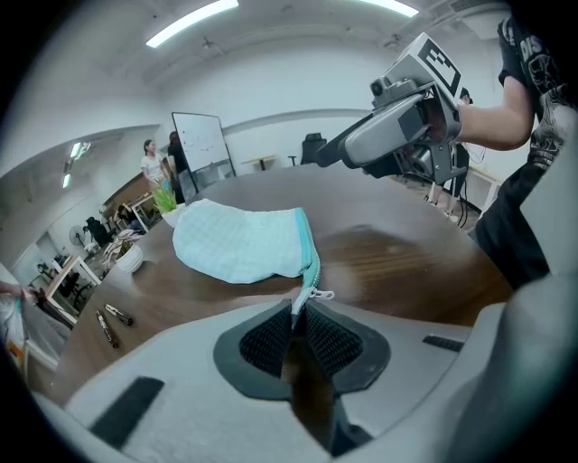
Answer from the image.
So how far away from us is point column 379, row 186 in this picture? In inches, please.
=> Roughly 12.5 in.
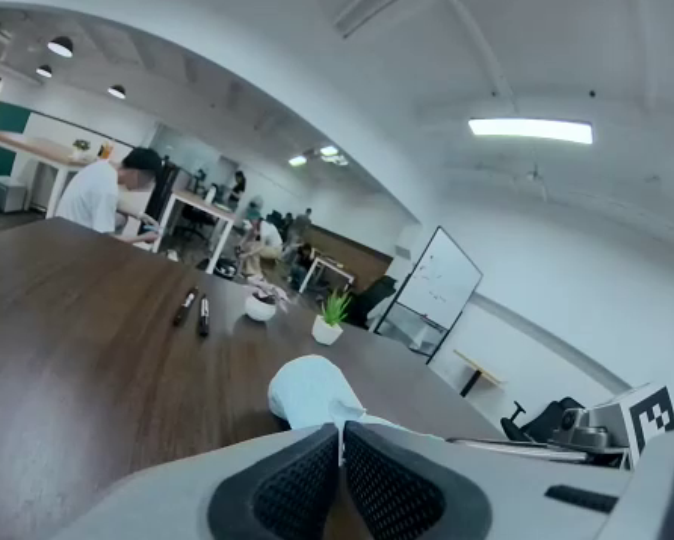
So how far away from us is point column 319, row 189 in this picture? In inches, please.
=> Roughly 211.5 in.
